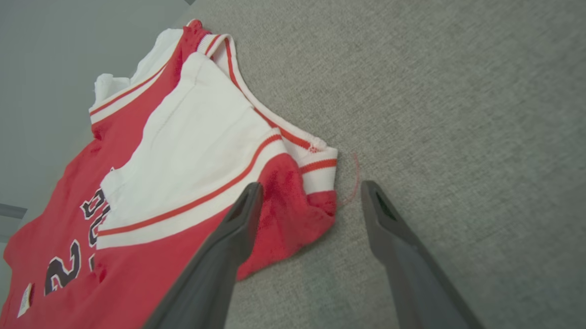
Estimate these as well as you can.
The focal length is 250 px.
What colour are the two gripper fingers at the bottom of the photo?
The gripper fingers are dark grey to black.
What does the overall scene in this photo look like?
A crumpled garment with stripes and dark lettering lies across the left side of a plain, flat surface. Two dark gripper fingers reach in from the bottom edge, on either side of a folded corner of the fabric.
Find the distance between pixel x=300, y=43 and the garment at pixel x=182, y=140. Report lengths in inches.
3.9 inches
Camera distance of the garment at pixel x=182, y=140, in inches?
6.6 inches
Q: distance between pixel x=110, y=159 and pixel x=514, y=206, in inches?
11.3 inches
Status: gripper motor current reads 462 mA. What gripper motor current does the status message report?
The status message reports a gripper motor current of 462 mA.
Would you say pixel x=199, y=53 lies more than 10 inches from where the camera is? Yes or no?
no
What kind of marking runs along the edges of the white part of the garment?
Red stripes run along the edges of the white part.
